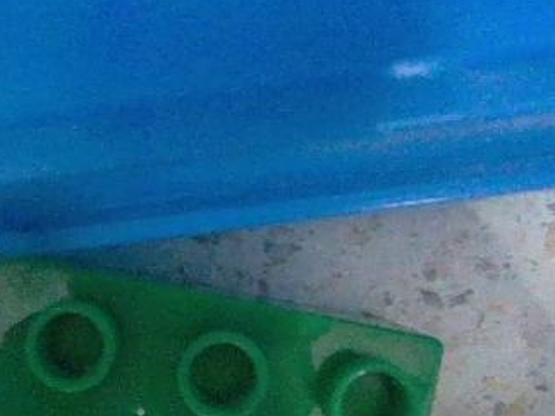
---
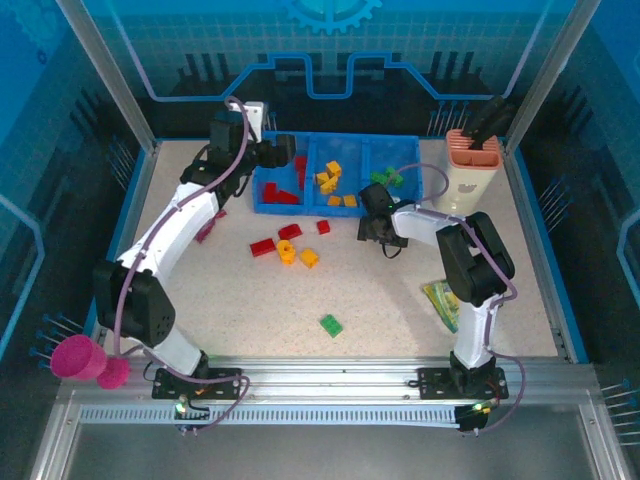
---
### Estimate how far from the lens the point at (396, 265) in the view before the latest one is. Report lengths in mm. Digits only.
95

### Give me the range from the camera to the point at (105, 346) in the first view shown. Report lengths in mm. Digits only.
68

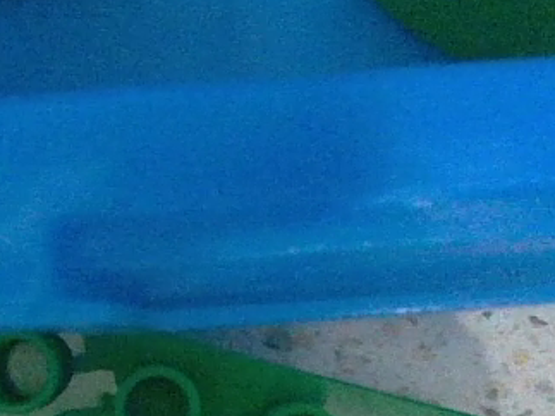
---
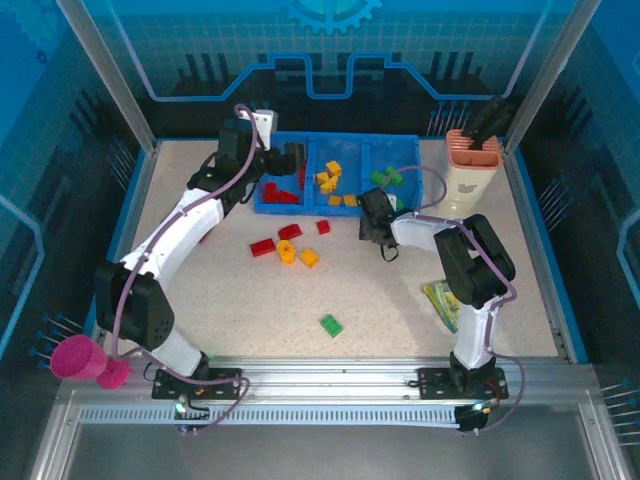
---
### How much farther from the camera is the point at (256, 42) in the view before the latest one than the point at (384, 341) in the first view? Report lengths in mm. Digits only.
24

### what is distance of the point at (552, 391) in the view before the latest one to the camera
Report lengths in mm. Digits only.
100

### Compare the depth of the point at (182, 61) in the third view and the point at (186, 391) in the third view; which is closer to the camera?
point at (186, 391) in the third view

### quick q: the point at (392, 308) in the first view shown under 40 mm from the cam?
No

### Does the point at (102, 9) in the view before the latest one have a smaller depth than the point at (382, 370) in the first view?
No

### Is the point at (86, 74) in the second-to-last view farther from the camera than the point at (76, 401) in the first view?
Yes

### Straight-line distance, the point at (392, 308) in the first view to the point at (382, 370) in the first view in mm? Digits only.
22

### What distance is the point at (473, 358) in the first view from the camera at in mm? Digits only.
96

